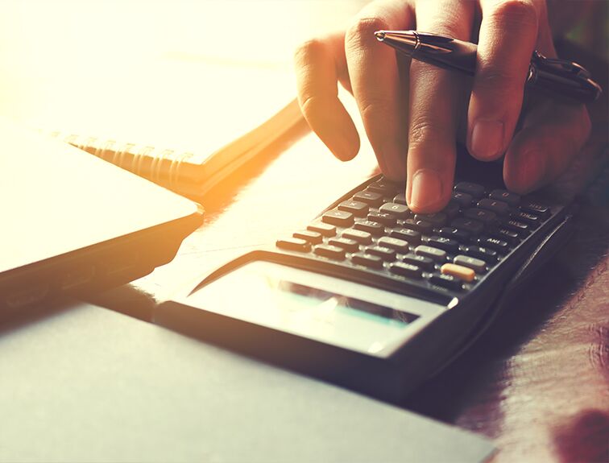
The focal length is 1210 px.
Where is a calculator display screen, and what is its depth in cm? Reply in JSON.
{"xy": [309, 307], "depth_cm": 35.7}
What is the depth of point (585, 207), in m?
0.467
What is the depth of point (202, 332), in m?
0.352
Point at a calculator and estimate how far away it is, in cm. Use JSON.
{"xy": [378, 285], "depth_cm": 36.6}
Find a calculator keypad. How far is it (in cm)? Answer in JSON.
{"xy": [421, 237], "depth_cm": 39.4}
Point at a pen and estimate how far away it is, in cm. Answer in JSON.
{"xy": [466, 63], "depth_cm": 44.2}
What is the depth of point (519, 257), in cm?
38.8
